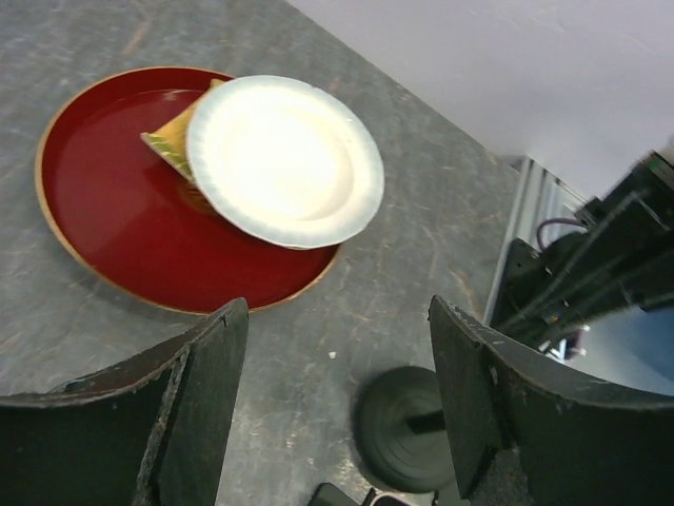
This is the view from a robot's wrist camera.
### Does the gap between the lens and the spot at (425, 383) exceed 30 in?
no

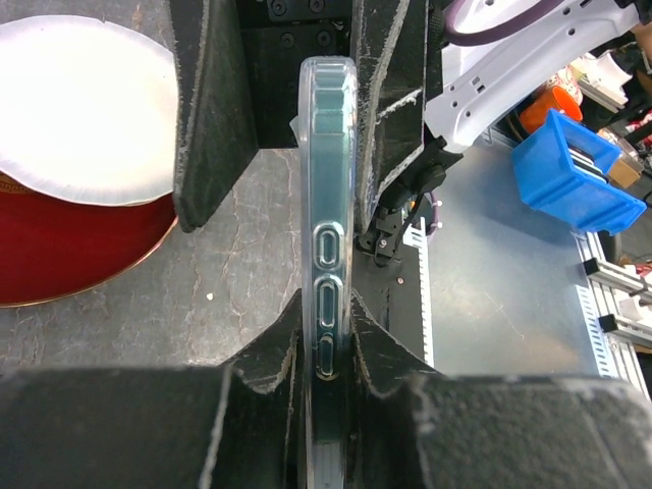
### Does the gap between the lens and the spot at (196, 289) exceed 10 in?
yes

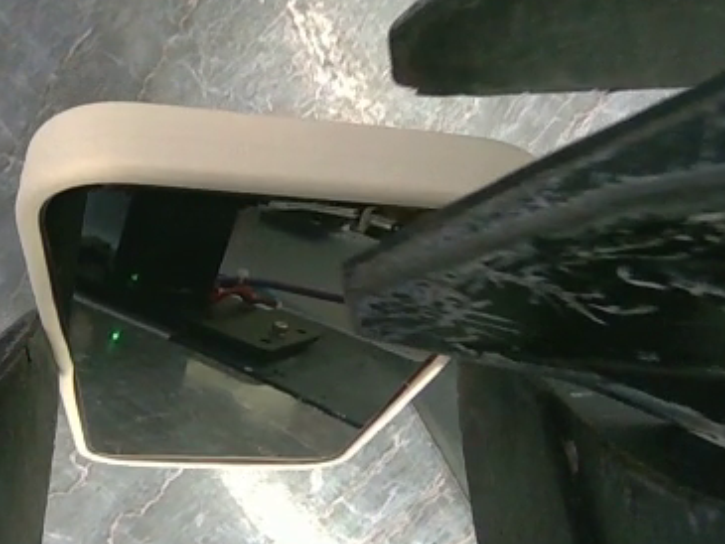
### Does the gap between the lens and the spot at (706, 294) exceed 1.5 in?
yes

